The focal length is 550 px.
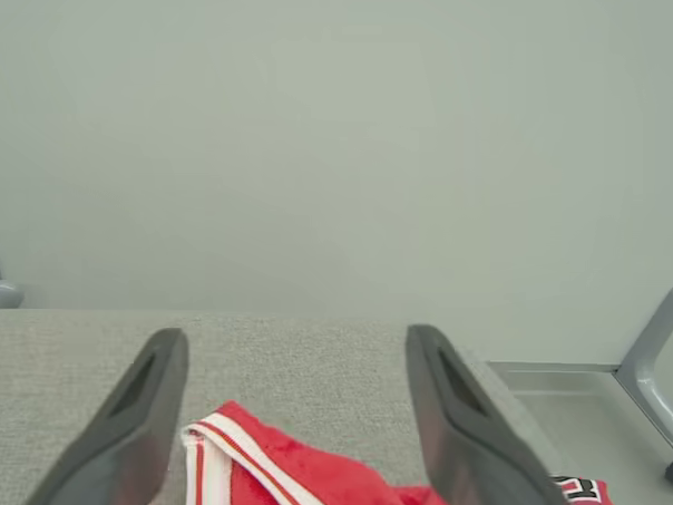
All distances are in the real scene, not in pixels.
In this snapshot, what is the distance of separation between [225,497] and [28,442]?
0.10m

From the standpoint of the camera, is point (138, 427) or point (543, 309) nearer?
point (138, 427)

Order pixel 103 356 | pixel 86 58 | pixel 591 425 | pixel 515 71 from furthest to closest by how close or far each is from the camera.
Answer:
pixel 591 425 > pixel 515 71 > pixel 86 58 > pixel 103 356

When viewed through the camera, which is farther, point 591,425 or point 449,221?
point 591,425

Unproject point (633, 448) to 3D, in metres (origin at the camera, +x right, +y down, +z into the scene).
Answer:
(0.443, 0.295, 0.846)

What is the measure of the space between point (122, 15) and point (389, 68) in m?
0.25

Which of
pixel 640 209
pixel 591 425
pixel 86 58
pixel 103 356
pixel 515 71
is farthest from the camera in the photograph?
pixel 591 425

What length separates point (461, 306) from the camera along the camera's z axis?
28.85 inches

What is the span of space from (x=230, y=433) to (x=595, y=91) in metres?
0.55

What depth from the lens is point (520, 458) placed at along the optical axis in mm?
79

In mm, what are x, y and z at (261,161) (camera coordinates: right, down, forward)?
(-78, -93, 576)

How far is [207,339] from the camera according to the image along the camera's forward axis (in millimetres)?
329

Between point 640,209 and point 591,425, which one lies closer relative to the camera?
point 640,209

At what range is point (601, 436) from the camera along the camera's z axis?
0.85 meters

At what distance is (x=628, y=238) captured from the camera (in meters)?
0.73

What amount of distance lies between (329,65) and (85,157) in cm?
25.5

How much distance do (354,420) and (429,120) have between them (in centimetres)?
38.4

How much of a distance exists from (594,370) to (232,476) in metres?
0.77

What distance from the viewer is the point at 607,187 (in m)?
0.68

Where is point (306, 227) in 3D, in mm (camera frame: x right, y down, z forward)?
(-34, -26, 625)

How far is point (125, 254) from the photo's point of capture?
0.59 meters

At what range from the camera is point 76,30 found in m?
0.48

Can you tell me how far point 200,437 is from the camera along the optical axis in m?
0.23
